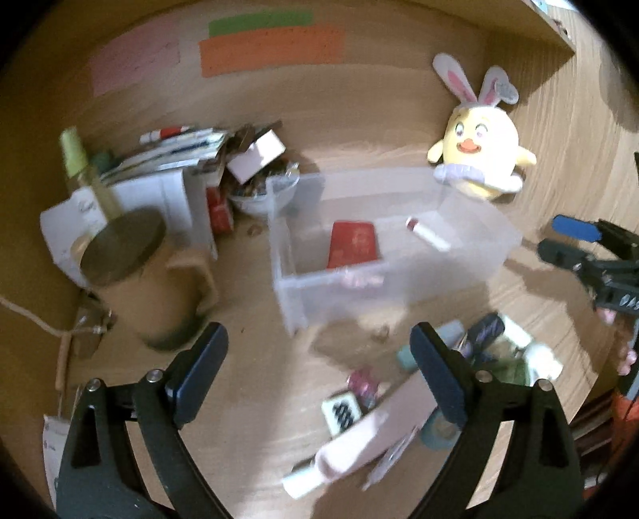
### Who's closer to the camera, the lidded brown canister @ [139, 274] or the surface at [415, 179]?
the lidded brown canister @ [139, 274]

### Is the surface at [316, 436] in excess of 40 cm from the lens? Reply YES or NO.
NO

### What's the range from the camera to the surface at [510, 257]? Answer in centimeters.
28.2 cm

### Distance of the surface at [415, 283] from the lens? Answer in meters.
0.210 m

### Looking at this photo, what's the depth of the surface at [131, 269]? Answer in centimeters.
13.4 cm

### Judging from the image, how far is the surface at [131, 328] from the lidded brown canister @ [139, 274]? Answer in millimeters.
72 mm

